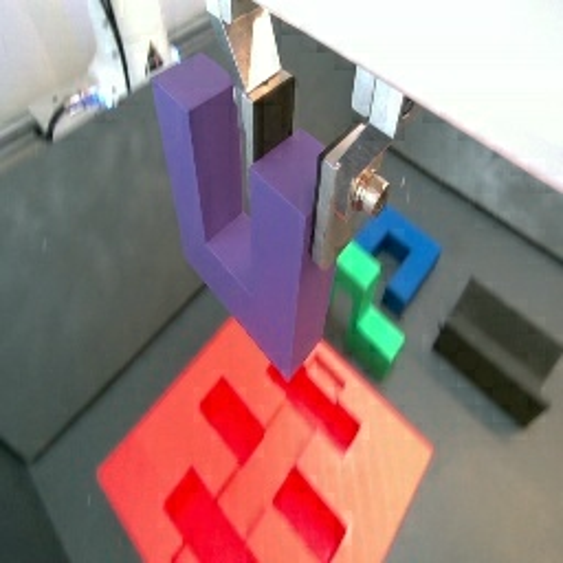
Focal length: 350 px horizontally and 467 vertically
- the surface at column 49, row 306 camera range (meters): 0.38
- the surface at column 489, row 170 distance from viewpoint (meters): 0.55
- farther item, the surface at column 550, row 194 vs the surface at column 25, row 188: surface at column 550, row 194
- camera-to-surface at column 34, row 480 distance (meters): 0.37
